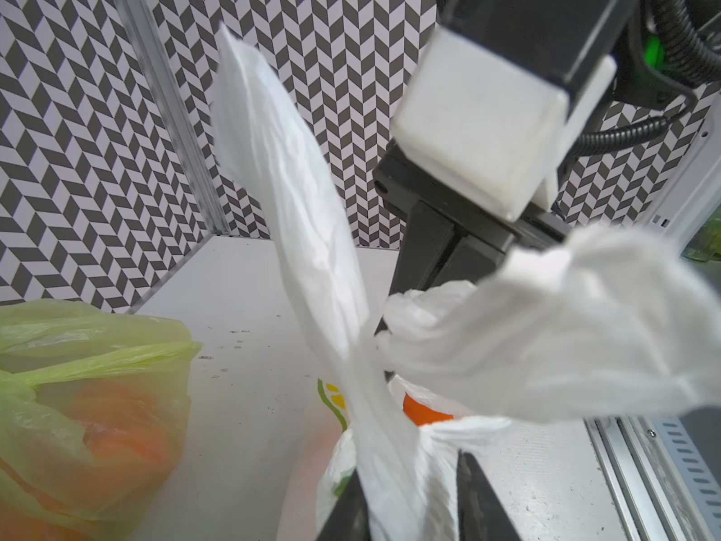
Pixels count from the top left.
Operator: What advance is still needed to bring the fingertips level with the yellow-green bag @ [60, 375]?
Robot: 12.7 centimetres
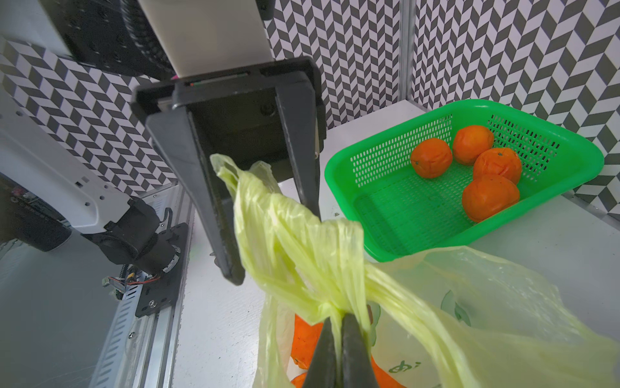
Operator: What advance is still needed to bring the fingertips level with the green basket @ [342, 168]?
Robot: 36.8 centimetres
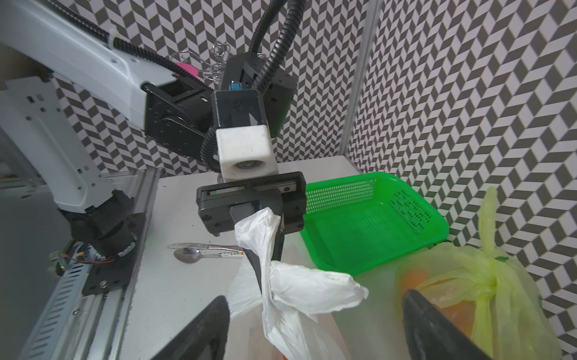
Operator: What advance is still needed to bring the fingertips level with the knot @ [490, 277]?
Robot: 15.6 centimetres
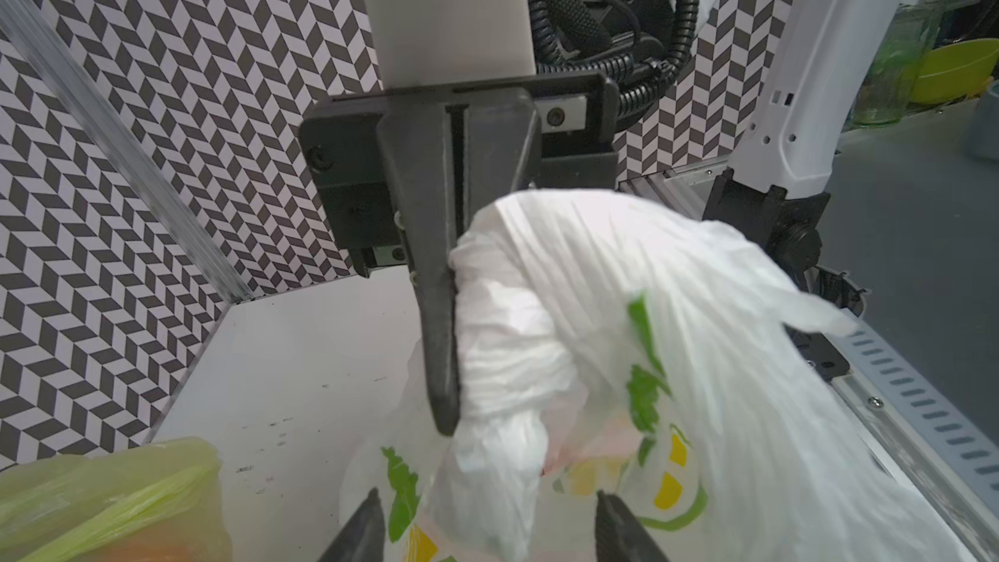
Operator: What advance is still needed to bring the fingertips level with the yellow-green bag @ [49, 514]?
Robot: 10.5 centimetres
